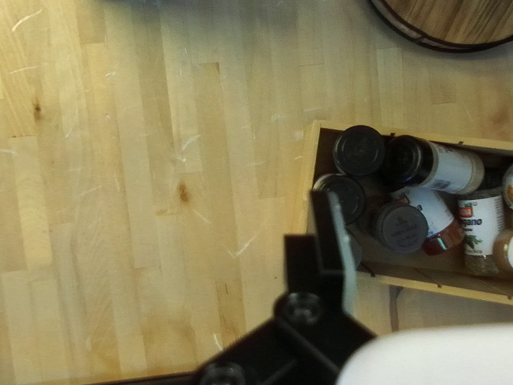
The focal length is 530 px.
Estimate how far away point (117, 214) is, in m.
0.571
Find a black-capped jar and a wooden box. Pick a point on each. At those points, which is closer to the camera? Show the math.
Black-capped jar: at (424, 164), depth ≈ 46.6 cm
Wooden box: at (434, 274), depth ≈ 55.3 cm
Depths: 46.6 < 55.3
Answer: black-capped jar
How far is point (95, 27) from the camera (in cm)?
55.6
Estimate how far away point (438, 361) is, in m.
0.087
